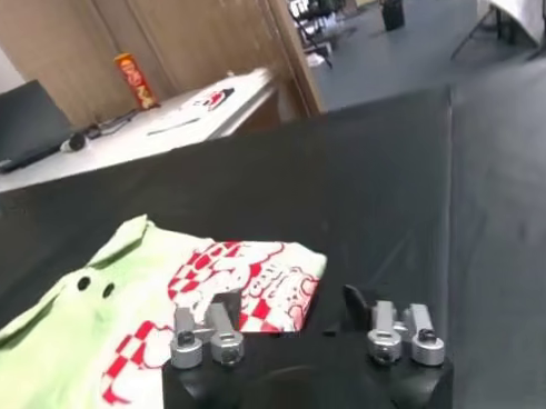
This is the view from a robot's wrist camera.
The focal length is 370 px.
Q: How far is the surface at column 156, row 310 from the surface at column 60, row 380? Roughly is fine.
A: ~3 inches
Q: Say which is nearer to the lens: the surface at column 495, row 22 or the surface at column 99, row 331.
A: The surface at column 99, row 331
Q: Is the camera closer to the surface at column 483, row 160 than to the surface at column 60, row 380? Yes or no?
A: No
